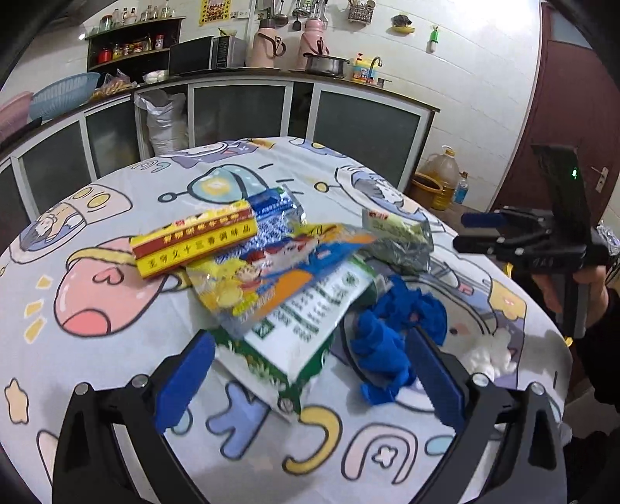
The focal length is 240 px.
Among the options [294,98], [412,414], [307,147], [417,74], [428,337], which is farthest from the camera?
[417,74]

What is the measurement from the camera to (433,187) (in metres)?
1.413

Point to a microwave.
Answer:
(205, 56)

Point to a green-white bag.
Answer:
(306, 330)

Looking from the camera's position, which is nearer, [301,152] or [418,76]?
[301,152]

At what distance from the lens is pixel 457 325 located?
217 mm

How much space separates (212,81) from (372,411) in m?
1.474

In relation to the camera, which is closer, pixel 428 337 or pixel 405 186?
pixel 428 337

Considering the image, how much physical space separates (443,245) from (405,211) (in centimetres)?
8.7

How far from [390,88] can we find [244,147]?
149.6cm

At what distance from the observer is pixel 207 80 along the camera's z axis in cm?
92.4

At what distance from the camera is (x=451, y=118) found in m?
1.368

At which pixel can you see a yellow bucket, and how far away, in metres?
(424, 190), 1.290 metres

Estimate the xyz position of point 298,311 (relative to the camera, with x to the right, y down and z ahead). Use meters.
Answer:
(-0.008, 0.033, 0.168)

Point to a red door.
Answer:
(565,116)

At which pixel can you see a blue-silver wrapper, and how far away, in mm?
[275, 217], 278 mm

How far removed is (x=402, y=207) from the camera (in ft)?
1.240

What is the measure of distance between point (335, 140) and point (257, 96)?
49.3cm

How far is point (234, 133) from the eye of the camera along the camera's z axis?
1183 millimetres

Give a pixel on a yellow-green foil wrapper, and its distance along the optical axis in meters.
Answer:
(403,240), 0.242 meters

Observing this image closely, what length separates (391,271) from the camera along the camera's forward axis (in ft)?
0.847

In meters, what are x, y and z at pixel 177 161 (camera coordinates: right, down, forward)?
(-0.265, -0.206, 0.391)

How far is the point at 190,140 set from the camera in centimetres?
117.9
